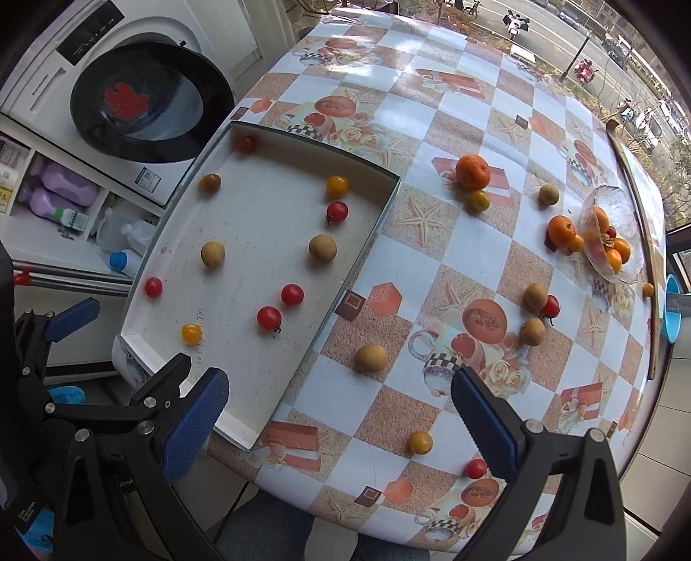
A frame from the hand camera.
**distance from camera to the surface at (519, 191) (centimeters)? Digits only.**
24.0

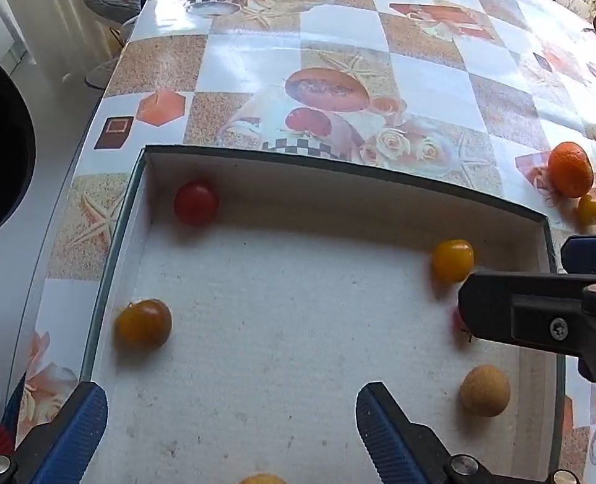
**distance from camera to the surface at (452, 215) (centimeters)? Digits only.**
18.8

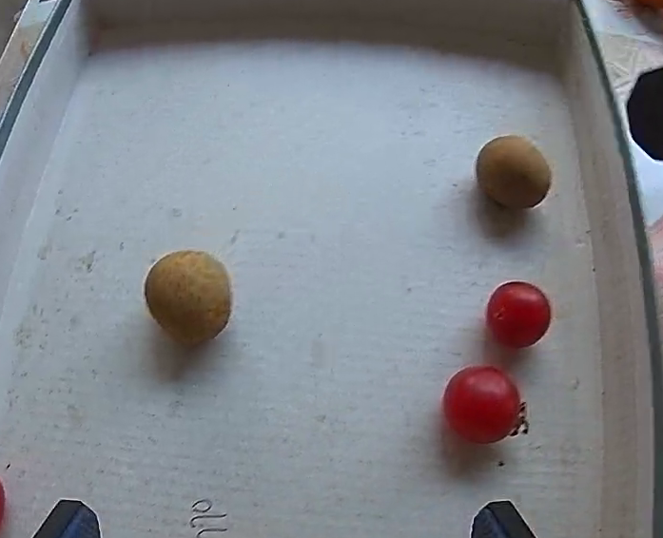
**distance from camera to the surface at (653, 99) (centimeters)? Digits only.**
10.2

